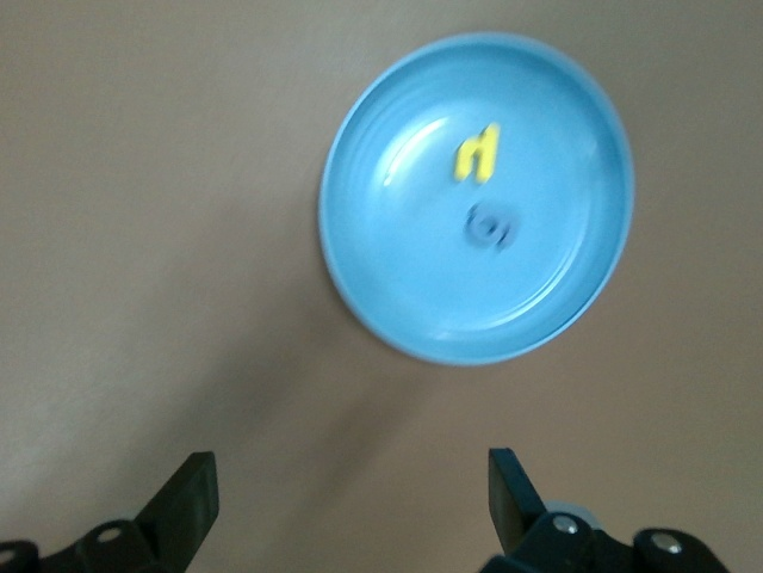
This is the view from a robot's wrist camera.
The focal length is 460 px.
- Are my jaws positioned on the left of the yellow letter?
- yes
- Can you tell me which way the gripper should slide sideways to line up with the blue plate at pixel (475, 209)?
- right
